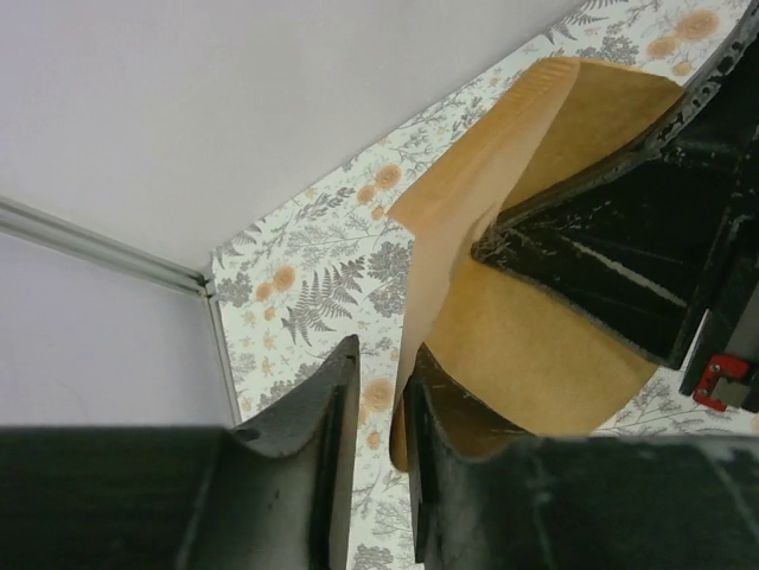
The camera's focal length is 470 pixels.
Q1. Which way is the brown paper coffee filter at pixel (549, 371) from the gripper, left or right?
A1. right

